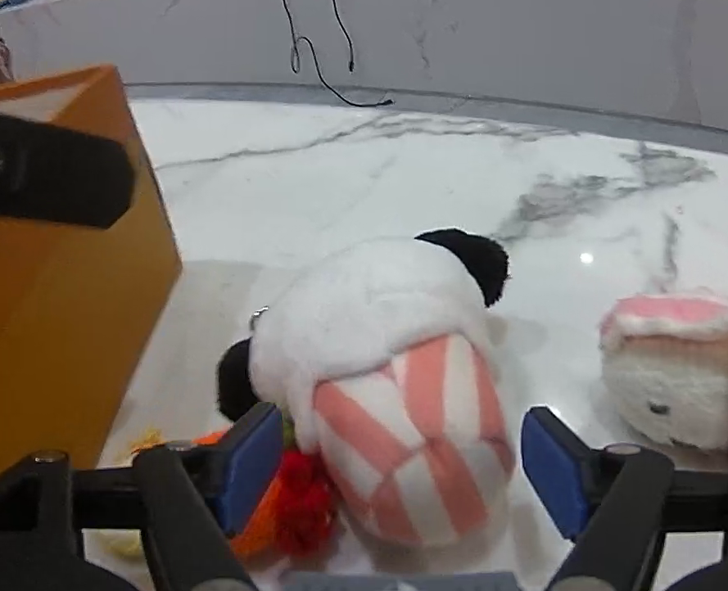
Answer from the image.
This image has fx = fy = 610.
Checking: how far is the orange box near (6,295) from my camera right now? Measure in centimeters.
Around 18.0 cm.
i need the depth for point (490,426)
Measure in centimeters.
Around 15.9 cm.
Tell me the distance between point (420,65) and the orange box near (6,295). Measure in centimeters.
Around 122.9 cm.
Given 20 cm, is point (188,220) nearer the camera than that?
Nope.
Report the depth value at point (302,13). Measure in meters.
Around 1.285 m.
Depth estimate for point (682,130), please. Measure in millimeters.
Around 1109 mm.
